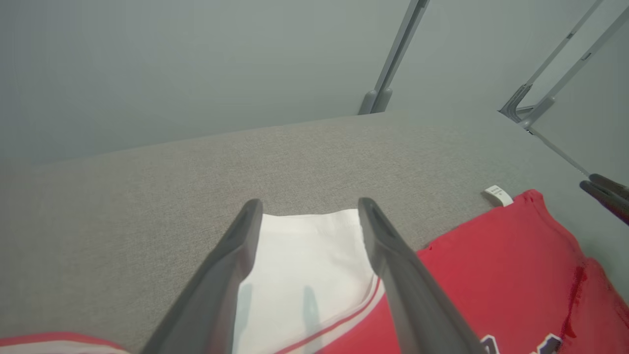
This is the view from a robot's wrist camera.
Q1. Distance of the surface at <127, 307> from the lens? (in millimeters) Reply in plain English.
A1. Roughly 167mm from the viewpoint.

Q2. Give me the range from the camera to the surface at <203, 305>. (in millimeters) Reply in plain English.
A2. Somewhere near 60mm.

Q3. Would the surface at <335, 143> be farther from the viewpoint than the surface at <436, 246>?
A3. Yep

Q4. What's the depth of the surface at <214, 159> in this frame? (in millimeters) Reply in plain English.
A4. Around 287mm.

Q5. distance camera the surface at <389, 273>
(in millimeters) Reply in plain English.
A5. Its depth is about 73mm.

